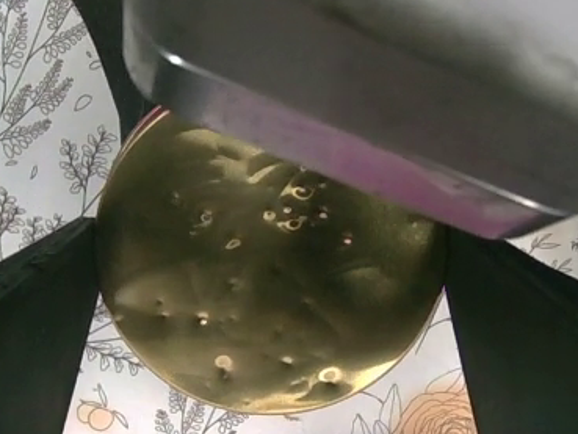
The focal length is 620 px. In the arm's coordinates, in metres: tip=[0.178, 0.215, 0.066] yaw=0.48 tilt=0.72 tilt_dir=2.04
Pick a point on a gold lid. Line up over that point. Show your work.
Gold lid: at (265, 285)
Spot straight below the gripper: (272, 231)
Offset right in the image ~ -0.001 m
Offset up in the image ~ -0.010 m
Image right, in the arm's axes = (cos(yaw), sin(yaw)) = (cos(0.48), sin(0.48)) = (0.887, 0.462)
Image up, in the arm's axes = (-sin(yaw), cos(yaw)) = (-0.462, 0.887)
Move = offset right * image right + offset up * image up = -0.001 * (0.887, 0.462) + (-0.010) * (-0.462, 0.887) = (0.004, -0.009) m
Target = tip + move = (0.178, 0.215) + (0.004, -0.009) = (0.182, 0.206) m
Distance to move = sqrt(0.004**2 + (-0.009)**2) = 0.010 m
Lined up before moving (within 0.02 m)? 0.010 < 0.02, so yes
